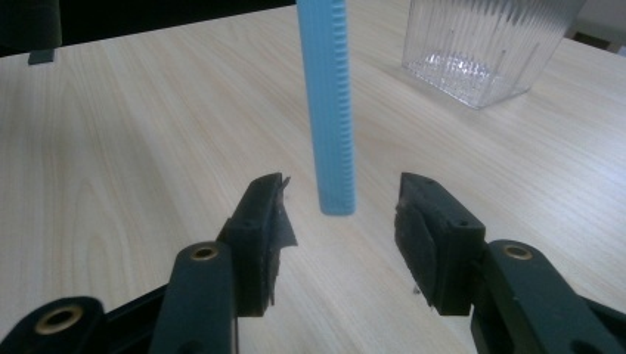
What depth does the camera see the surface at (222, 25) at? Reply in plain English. From where the picture was taken, the surface at (222, 25) is about 15.0 inches away.
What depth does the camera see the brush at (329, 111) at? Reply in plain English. From where the picture was taken, the brush at (329, 111) is about 3.5 inches away.
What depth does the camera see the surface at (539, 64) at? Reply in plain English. From where the picture was taken, the surface at (539, 64) is about 10.5 inches away.
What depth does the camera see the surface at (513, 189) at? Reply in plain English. From where the picture was taken, the surface at (513, 189) is about 8.1 inches away.
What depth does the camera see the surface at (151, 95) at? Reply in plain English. From where the picture was taken, the surface at (151, 95) is about 10.8 inches away.
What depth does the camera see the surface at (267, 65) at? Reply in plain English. From where the picture was taken, the surface at (267, 65) is about 12.4 inches away.
